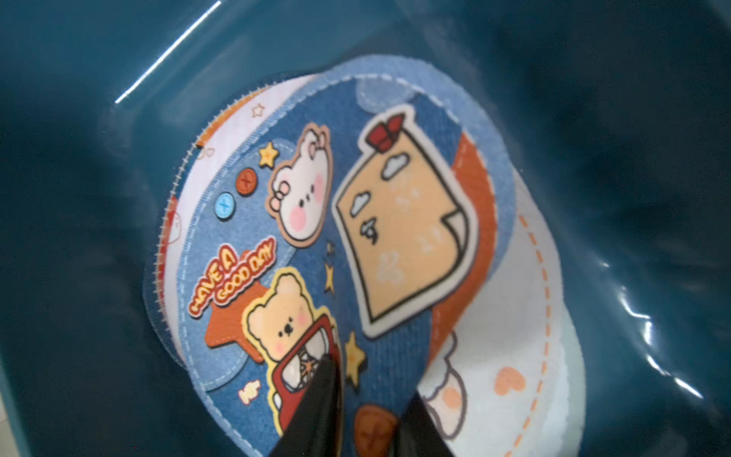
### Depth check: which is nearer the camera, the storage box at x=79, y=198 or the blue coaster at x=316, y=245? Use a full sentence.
Of the storage box at x=79, y=198 and the blue coaster at x=316, y=245, nearest the camera position is the blue coaster.

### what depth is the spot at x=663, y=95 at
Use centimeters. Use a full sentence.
Measured from the camera, the spot at x=663, y=95 is 7.6 cm away.

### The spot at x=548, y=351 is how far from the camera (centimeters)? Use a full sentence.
The spot at x=548, y=351 lies at roughly 11.0 cm from the camera.

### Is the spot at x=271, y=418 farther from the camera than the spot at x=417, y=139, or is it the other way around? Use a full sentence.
As for the spot at x=271, y=418 and the spot at x=417, y=139, the farther away is the spot at x=271, y=418.

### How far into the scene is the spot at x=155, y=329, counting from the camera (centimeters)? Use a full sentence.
The picture puts the spot at x=155, y=329 at a depth of 14.6 cm.

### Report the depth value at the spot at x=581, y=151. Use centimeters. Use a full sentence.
From where the picture was taken, the spot at x=581, y=151 is about 10.7 cm away.

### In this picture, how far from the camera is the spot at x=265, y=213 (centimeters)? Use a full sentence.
Judging by eye, the spot at x=265, y=213 is 13.0 cm from the camera.

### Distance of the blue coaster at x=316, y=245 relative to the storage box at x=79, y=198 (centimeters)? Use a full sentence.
The storage box at x=79, y=198 and the blue coaster at x=316, y=245 sit about 14.8 cm from each other.

